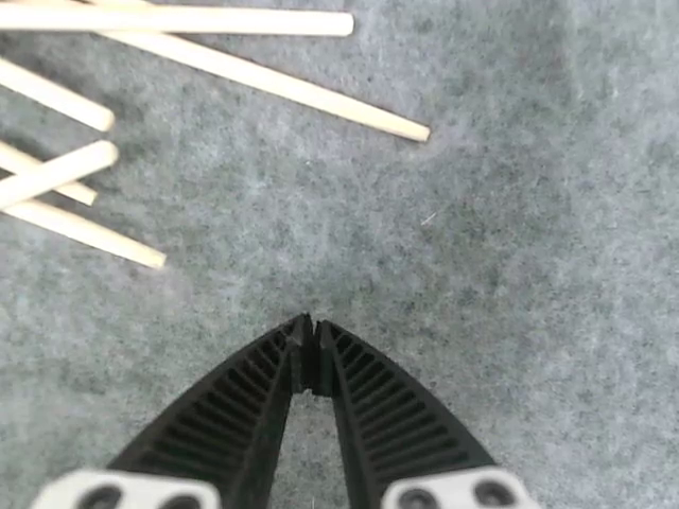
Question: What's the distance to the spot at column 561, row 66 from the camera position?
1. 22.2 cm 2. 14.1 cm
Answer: 2.

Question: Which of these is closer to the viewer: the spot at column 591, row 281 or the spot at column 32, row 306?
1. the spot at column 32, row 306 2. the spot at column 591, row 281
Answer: 1.

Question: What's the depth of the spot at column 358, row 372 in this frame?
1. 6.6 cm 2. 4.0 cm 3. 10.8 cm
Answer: 3.

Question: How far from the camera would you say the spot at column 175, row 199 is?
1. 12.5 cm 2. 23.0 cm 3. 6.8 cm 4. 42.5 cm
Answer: 1.

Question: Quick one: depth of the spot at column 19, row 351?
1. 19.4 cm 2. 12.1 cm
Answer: 2.

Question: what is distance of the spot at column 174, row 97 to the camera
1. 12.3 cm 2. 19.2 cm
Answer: 1.

